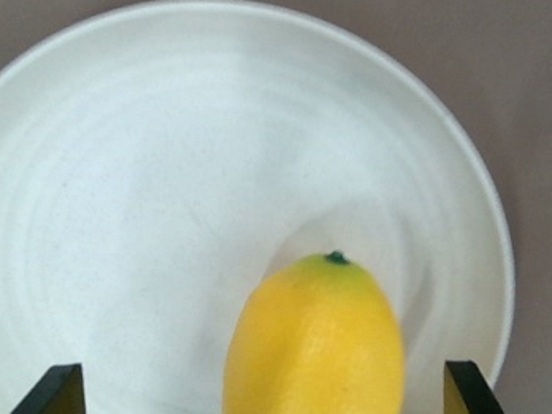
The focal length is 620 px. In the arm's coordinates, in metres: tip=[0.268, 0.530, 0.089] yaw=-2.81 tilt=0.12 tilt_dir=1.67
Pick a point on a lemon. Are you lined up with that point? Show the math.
Lemon: at (313, 370)
Where the gripper would land: (273, 312)
Error right in the image ≈ 0.013 m
Error up in the image ≈ -0.013 m
Image right, in the arm's axes = (cos(yaw), sin(yaw)) = (cos(-2.81), sin(-2.81)) = (-0.946, -0.326)
Image up, in the arm's axes = (-sin(yaw), cos(yaw)) = (0.326, -0.946)
Move = error right · image right + error up · image up = 0.013 · (-0.946, -0.326) + (-0.013) · (0.326, -0.946) = (-0.017, 0.008) m
New position = tip + move = (0.268, 0.530) + (-0.017, 0.008) = (0.251, 0.538) m
Length of the move = √((-0.017)² + 0.008²) = 0.019 m
Lined up (within 0.02 m)? 0.019 < 0.02, so yes
